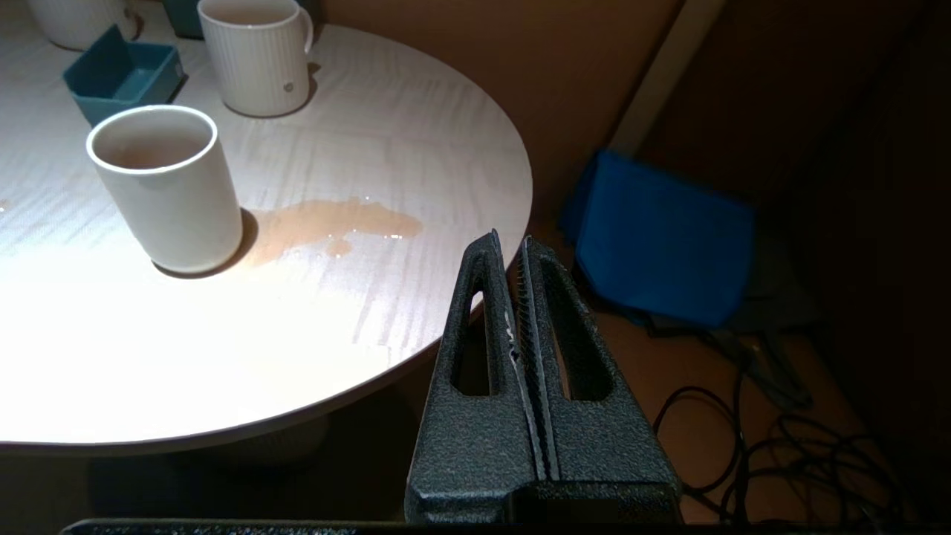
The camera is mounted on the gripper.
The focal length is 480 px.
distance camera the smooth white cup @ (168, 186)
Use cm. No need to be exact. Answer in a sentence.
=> Measured from the camera, the smooth white cup @ (168, 186) is 29 cm away.
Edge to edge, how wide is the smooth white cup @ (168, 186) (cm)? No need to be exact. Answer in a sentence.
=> A gripper closing on the smooth white cup @ (168, 186) needs an opening of about 7 cm.
